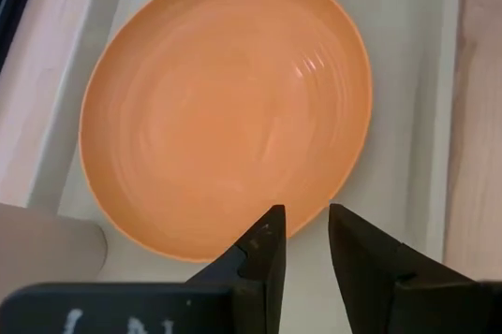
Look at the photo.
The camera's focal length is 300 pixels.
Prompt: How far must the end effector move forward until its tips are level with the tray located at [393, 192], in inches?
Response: 4

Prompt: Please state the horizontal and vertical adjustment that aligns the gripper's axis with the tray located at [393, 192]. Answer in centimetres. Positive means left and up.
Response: -8, -4

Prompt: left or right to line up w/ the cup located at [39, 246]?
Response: left

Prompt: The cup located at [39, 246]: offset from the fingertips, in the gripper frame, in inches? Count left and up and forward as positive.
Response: 7, -3, 3

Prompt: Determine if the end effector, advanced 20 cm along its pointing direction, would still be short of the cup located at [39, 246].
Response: no

